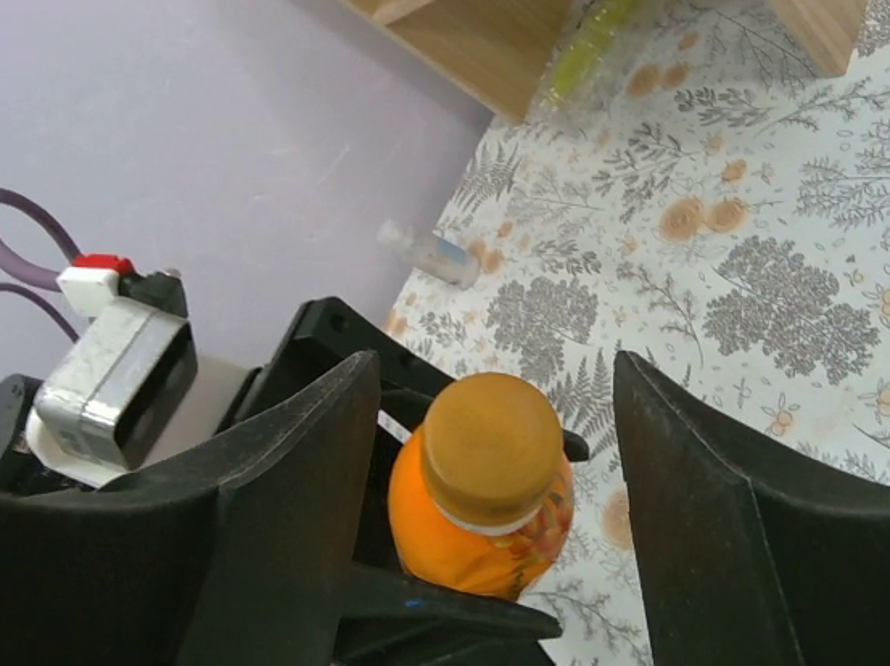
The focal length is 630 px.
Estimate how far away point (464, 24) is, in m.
0.702
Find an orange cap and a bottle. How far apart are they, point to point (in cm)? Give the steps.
Orange cap: pixel (491, 431), depth ≈ 17.3 cm
Bottle: pixel (480, 480), depth ≈ 16.8 cm
Offset in the image plane ≈ 1.2 cm
Depth offset = 17.3 - 16.8 = 0.5 cm
Distance = sqrt(offset in the image plane^2 + depth offset^2) = sqrt(1.2^2 + 0.5^2) = 1.3 cm
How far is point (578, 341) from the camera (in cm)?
55.1
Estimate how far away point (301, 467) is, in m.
0.093
